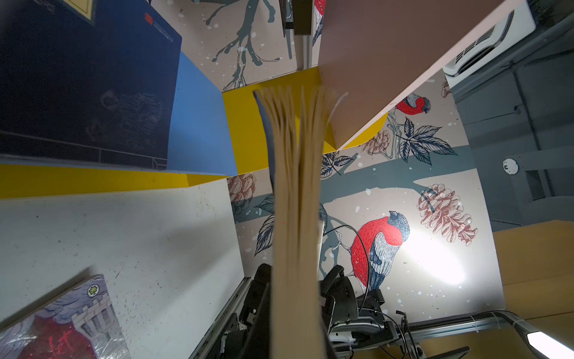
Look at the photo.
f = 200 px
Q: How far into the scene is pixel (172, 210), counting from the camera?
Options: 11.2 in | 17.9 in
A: 17.9 in
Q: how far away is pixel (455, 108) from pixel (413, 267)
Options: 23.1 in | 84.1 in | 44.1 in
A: 23.1 in
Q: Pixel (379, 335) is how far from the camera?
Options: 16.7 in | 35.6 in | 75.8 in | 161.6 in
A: 16.7 in
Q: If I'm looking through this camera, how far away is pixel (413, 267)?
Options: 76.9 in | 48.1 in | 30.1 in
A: 30.1 in
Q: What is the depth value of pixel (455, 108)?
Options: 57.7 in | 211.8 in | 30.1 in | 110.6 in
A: 30.1 in
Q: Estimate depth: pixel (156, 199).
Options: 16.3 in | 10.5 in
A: 16.3 in
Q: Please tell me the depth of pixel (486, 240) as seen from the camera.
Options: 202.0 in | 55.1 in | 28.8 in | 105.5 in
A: 28.8 in
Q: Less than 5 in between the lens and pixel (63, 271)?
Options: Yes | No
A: No
